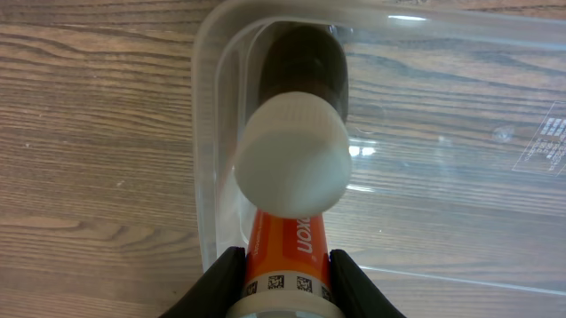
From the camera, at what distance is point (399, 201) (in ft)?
0.706

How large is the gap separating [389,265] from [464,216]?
0.246 feet

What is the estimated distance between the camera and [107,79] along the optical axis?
18.4 cm

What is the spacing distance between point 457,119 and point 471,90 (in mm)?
19

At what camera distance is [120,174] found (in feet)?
0.736

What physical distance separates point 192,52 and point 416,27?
127 millimetres

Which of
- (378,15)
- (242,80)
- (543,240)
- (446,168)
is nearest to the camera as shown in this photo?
(378,15)

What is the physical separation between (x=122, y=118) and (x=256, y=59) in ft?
0.341

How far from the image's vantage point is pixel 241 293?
0.271ft

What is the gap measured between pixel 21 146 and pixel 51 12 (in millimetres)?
112

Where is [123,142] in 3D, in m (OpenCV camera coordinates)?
(-0.116, -0.012, 0.208)

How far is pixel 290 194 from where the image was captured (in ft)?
0.233

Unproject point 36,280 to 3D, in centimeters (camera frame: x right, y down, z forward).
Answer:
(-26.8, 13.2, 31.2)

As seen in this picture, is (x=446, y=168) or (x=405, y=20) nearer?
(x=405, y=20)

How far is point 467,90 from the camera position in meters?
0.168

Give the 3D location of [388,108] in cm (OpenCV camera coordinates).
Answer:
(6.6, -3.1, 17.9)

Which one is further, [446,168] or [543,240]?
[543,240]

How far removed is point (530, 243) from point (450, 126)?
0.134m

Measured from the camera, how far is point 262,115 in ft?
0.221

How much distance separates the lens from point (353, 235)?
0.237 meters

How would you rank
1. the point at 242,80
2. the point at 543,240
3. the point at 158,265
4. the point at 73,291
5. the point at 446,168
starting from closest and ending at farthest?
the point at 242,80
the point at 446,168
the point at 543,240
the point at 158,265
the point at 73,291

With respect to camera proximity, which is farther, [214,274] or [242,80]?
[242,80]

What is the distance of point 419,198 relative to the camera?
0.695ft
